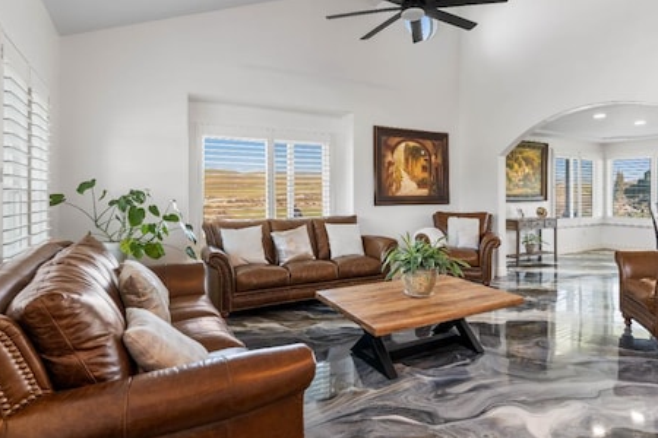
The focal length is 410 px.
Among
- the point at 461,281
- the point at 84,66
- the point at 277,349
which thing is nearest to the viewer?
the point at 277,349

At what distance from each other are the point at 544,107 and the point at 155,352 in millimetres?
5105

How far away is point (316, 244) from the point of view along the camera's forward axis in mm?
4917

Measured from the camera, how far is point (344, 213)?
5563mm

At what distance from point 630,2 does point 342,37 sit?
3231mm

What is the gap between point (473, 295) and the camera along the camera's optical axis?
115 inches

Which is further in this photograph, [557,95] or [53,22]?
[557,95]

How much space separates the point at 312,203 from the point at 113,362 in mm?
4143

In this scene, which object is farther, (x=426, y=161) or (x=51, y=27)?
(x=426, y=161)

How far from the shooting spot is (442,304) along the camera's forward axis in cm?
275

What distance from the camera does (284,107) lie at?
506cm

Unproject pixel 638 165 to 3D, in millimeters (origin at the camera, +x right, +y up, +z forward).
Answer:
(5970, 1030, 7456)

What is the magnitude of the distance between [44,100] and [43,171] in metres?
0.59

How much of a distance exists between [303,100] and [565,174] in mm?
5459

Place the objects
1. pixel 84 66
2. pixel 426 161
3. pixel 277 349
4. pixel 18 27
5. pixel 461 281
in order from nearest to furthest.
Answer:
pixel 277 349 < pixel 18 27 < pixel 461 281 < pixel 84 66 < pixel 426 161

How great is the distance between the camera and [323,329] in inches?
146

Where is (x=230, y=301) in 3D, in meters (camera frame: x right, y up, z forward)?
(-0.92, -0.77, 4.02)

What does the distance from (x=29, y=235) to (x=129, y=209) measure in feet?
3.61

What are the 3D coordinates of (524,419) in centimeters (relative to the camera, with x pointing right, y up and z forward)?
(104, -106, 218)

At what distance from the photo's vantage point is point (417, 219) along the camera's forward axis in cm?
589

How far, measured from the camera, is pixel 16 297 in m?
1.44

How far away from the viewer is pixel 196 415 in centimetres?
133

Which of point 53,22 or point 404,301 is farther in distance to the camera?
point 53,22
